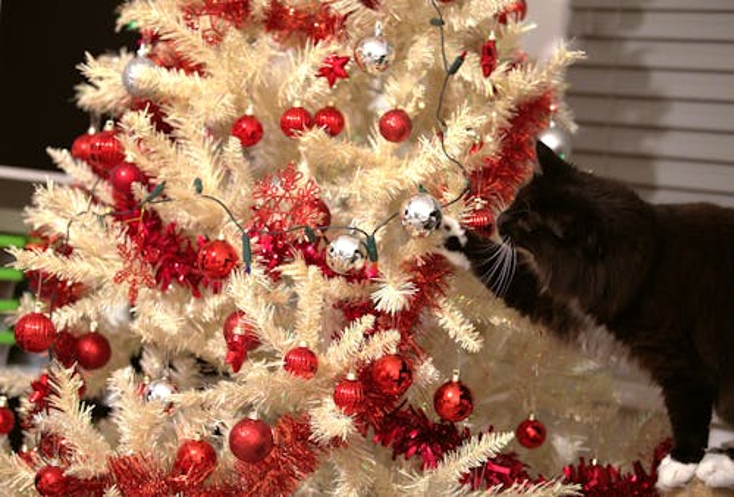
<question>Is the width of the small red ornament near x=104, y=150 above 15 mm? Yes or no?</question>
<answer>yes</answer>
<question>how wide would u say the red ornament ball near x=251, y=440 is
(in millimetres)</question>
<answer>It's about 39 mm across.</answer>
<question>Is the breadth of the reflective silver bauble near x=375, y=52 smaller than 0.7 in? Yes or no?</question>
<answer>no</answer>
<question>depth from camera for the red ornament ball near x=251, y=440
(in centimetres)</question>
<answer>About 114.8 cm.</answer>
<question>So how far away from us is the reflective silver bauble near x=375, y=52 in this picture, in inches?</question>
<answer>Somewhere near 48.7 in.</answer>
